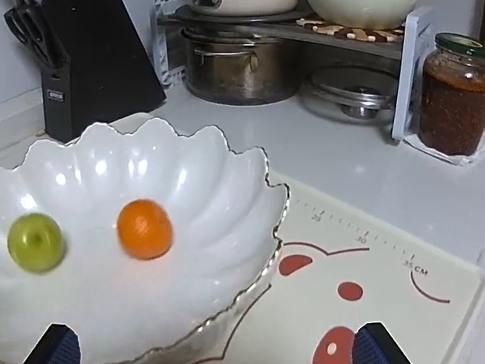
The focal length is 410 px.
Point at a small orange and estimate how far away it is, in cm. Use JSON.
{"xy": [143, 227], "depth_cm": 33.1}
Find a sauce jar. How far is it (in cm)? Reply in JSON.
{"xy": [459, 85], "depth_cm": 40.6}
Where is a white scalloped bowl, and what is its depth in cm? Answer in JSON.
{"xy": [136, 315], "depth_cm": 29.2}
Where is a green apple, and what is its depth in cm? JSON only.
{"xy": [36, 242], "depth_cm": 31.5}
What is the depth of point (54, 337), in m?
0.103
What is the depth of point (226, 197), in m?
0.365
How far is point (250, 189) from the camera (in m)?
0.342
